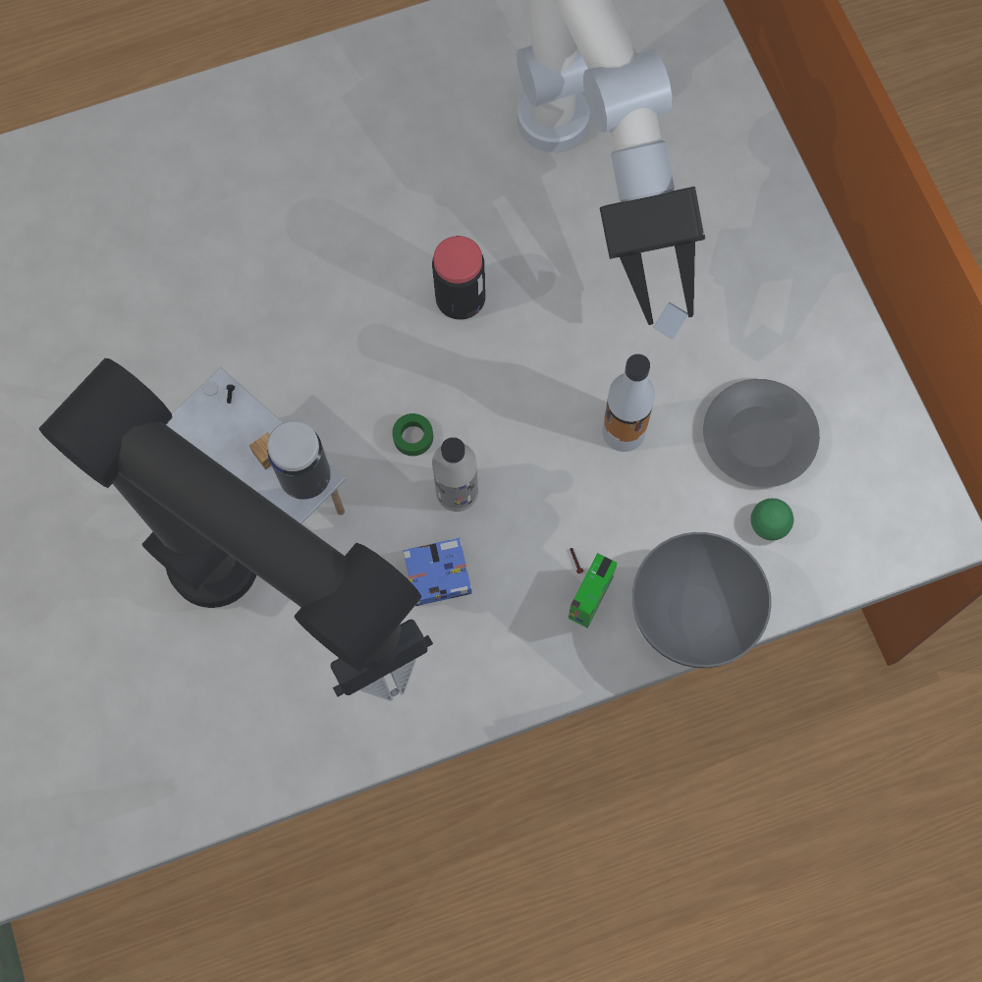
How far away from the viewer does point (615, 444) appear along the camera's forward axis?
6.545ft

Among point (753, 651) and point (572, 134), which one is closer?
point (572, 134)

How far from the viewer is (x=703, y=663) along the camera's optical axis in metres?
1.877

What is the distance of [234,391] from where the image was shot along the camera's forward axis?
6.135 feet

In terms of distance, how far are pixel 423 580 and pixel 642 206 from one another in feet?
1.846

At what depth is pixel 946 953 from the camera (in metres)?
2.518

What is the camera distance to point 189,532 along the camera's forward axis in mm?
1740

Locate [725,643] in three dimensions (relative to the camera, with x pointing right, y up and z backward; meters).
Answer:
(0.307, -0.200, -1.910)

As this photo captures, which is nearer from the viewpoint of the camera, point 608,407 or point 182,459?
point 182,459

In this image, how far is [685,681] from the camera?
8.768ft

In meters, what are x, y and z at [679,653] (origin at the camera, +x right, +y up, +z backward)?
(0.245, -0.212, -1.899)

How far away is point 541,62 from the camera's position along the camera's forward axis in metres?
2.007

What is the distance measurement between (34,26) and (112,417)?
6.572 ft

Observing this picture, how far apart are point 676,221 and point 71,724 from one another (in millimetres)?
1017

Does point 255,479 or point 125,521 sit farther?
point 125,521

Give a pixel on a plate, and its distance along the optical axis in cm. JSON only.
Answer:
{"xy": [761, 433], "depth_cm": 201.5}

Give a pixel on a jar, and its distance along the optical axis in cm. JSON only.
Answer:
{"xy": [299, 460], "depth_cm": 171.4}

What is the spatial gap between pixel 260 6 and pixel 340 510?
1.622 meters

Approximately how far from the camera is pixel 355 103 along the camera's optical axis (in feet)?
7.196
